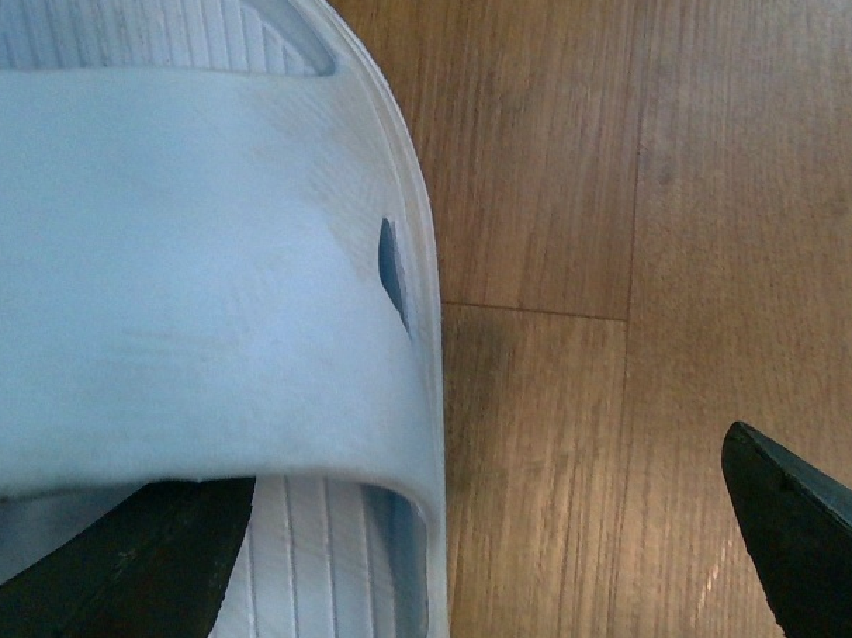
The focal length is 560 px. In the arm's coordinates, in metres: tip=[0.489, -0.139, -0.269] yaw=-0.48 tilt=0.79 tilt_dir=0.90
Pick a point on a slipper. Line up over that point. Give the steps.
Slipper: at (218, 290)
Spot straight below the gripper: (437, 440)
Error right in the image ≈ -0.044 m
Error up in the image ≈ 0.018 m
Image right, in the arm's axes = (cos(yaw), sin(yaw)) = (cos(-0.48), sin(-0.48)) = (0.887, -0.462)
Image up, in the arm's axes = (-sin(yaw), cos(yaw)) = (0.462, 0.887)
Move = error right × image right + error up × image up = -0.044 × (0.887, -0.462) + 0.018 × (0.462, 0.887) = (-0.031, 0.036) m
New position = tip + move = (0.489, -0.139) + (-0.031, 0.036) = (0.458, -0.103) m
Length of the move = √((-0.031)² + 0.036²) = 0.048 m
Lined up before moving (within 0.02 m)? 0.048 ≥ 0.02, so no
